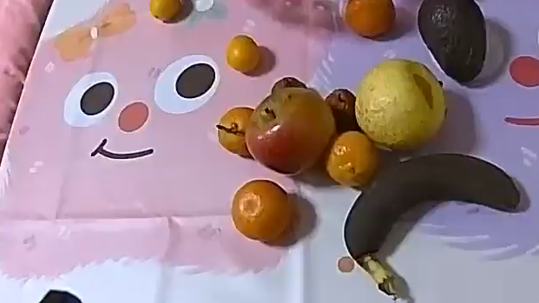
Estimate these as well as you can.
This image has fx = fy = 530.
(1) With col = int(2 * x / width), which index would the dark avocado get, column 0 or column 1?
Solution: column 1
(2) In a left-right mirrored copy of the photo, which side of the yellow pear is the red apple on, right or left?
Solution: right
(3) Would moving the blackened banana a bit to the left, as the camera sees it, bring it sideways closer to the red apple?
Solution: yes
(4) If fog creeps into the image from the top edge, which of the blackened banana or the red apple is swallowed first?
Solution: the red apple
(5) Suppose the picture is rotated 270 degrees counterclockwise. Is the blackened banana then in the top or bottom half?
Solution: bottom
